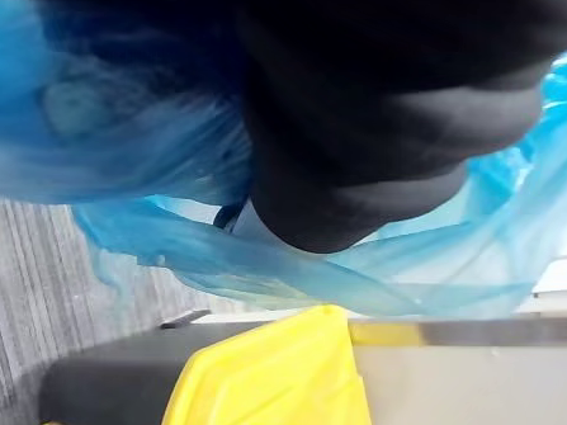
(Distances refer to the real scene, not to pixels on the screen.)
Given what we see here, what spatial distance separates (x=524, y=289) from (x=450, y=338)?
1.029ft

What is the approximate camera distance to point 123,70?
7.7cm

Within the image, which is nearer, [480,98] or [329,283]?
[480,98]

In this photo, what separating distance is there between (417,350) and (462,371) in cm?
5.4

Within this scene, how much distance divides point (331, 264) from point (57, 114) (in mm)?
123

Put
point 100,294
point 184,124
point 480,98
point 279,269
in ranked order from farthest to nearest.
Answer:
point 100,294 > point 279,269 > point 184,124 > point 480,98

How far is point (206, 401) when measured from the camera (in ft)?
1.035

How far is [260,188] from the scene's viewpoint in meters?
0.089

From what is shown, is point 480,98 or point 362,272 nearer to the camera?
point 480,98

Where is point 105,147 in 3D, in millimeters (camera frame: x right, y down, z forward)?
(-42, -15, 89)

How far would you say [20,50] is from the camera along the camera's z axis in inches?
2.98

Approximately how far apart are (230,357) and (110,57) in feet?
1.057

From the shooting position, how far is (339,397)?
46.1cm

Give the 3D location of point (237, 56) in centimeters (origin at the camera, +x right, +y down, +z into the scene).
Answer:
(-0.9, -3.0, 7.2)

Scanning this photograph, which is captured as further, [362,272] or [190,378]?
[190,378]

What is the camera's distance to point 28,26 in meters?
0.072

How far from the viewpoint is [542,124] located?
0.177 m

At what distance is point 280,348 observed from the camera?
1.302 ft

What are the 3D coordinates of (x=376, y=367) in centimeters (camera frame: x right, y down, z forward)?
(12.8, 21.4, 54.2)

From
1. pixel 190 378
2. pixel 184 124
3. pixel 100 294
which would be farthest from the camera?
pixel 100 294

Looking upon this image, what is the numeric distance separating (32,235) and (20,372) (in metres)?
0.205

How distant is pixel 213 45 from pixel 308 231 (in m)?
0.051

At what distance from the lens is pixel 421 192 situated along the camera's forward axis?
0.267 ft
